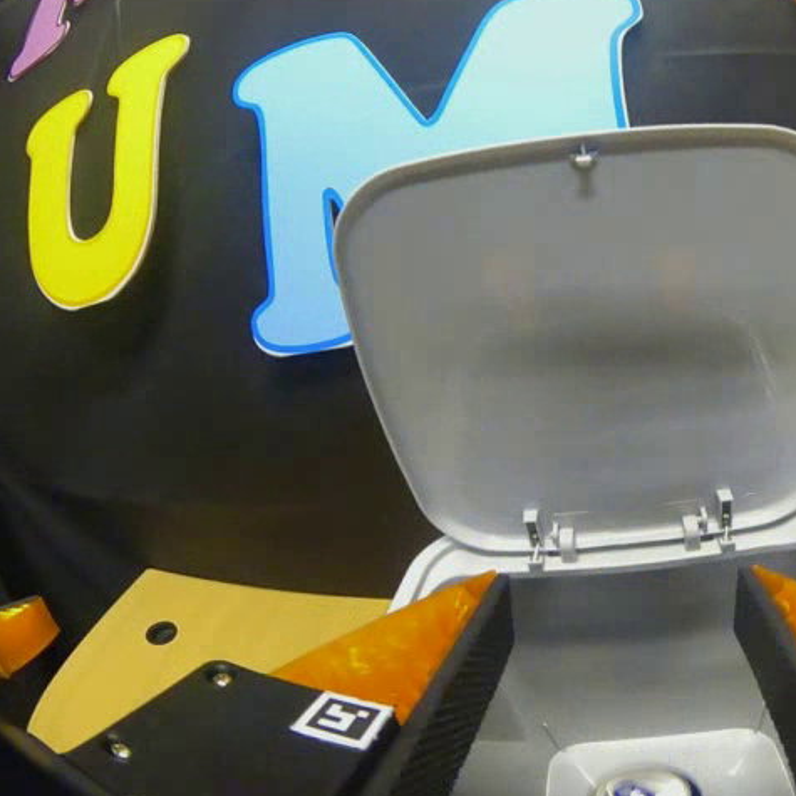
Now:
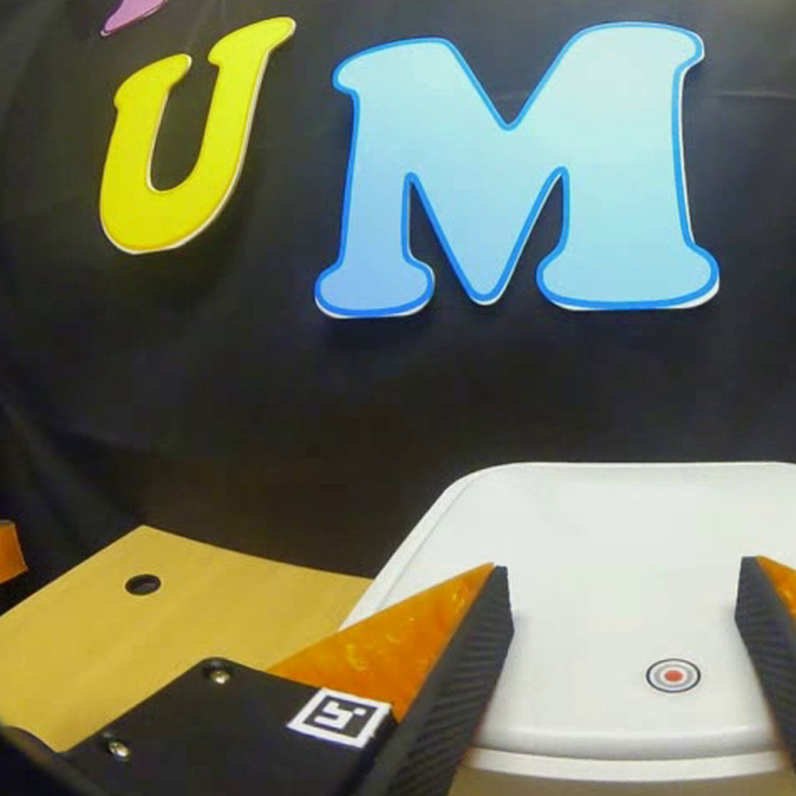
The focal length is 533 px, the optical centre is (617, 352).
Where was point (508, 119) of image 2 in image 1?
[427, 113]
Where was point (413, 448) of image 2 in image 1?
[386, 472]
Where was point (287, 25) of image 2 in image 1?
[181, 43]
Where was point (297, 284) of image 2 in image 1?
[235, 322]
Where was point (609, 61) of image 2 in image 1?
[533, 32]
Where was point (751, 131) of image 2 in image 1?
[703, 92]
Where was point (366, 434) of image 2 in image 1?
[339, 464]
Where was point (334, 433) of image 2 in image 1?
[307, 465]
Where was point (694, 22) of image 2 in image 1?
out of view
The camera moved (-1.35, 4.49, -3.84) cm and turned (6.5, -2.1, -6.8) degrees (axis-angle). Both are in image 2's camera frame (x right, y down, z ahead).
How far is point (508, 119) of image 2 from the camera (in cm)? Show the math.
Match in image 1: (427, 113)
Lens distortion: too large to triangulate
Depth ~ 40.2 cm
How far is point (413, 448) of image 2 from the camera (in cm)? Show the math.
Match in image 1: (386, 472)
Lens distortion: too large to triangulate
Depth ~ 46.4 cm
